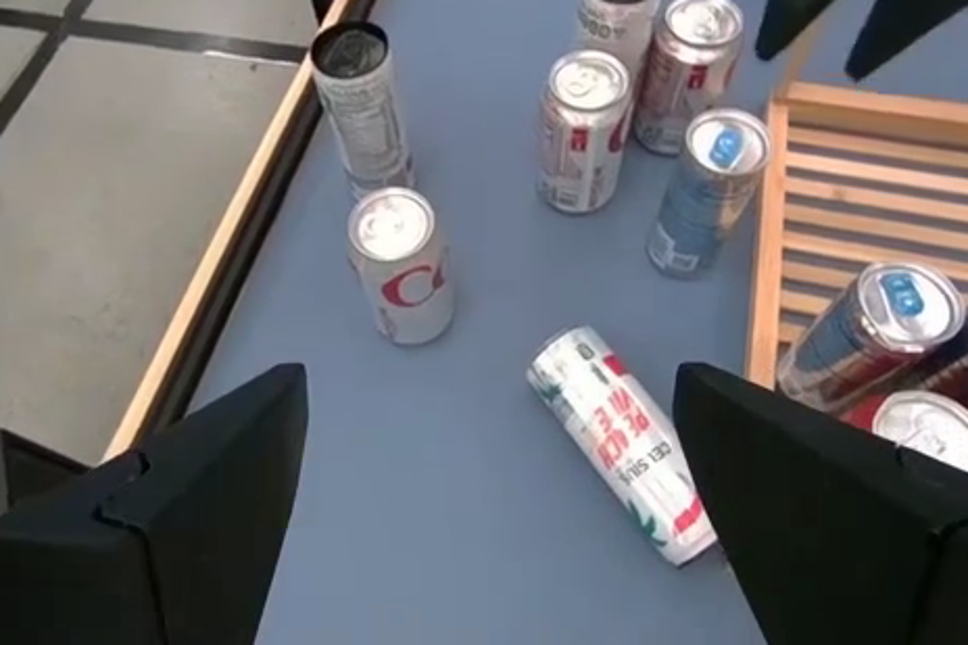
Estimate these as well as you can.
Which sideways direction, as seen in the image, moves the gripper away from the blue-topped can at (891,318)? left
Which direction, right or left, gets the blue-topped can at (891,318) over to the blue-tabbed can at (724,153)? left
Does the silver lid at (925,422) appear to the left of the jaws? no
Is the white can at (401,251) at a distance of more than 20 cm from the gripper's fingertips, in a straight line? yes
With respect to the picture, does the blue-topped can at (891,318) head down or up to reach the silver lid? down
